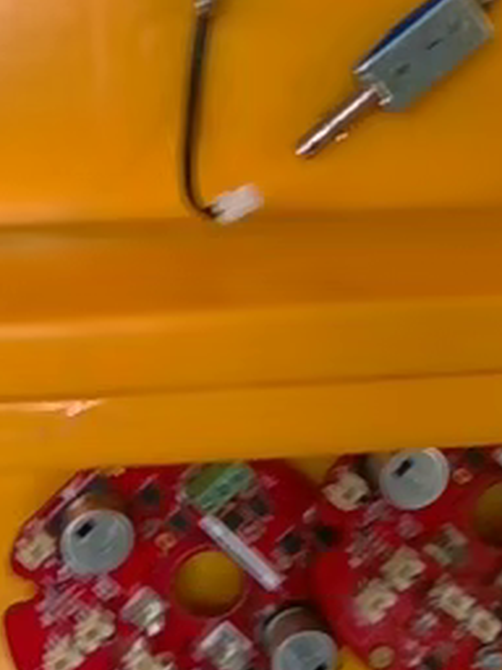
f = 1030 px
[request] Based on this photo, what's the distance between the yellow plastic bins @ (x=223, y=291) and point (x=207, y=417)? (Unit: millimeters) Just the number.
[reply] 25
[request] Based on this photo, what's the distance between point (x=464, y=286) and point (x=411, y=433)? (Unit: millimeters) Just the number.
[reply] 31
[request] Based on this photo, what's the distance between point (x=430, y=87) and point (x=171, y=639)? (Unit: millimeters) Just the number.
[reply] 156
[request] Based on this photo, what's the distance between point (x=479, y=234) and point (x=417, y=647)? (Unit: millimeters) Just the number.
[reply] 113
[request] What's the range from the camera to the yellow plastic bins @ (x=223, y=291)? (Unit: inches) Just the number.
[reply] 8.0
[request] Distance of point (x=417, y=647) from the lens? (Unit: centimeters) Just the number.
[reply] 27.4
